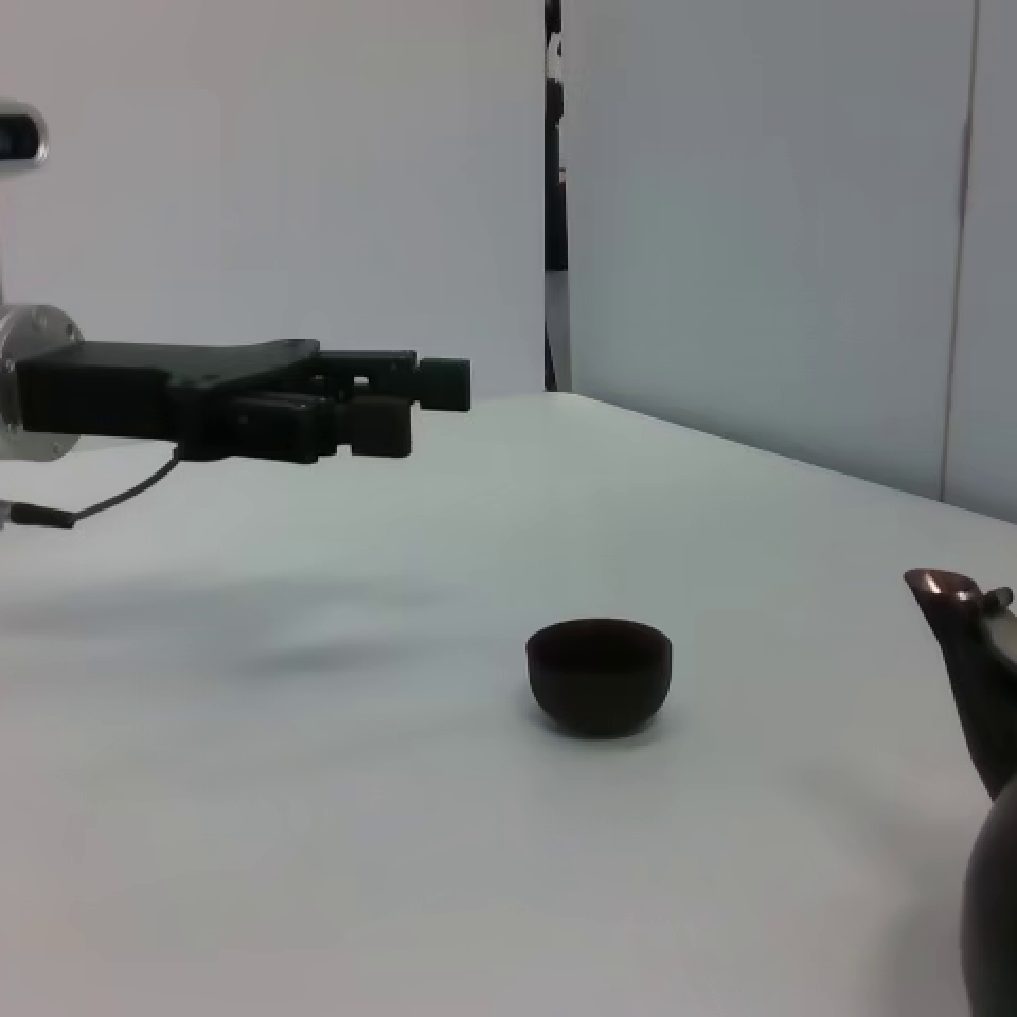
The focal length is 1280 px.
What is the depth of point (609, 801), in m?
0.40
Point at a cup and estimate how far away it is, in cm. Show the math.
Position in the image: (600, 672)
Opposite edges: (530, 679), (670, 679)
Apparent size = 670 - 530 = 140 px
Real size ≈ 4.8 cm
Depth = focal length · real size / apparent size = 1280 · 4.8 / 140 = 43.9 cm
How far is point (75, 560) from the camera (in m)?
0.64
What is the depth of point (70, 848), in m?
0.38
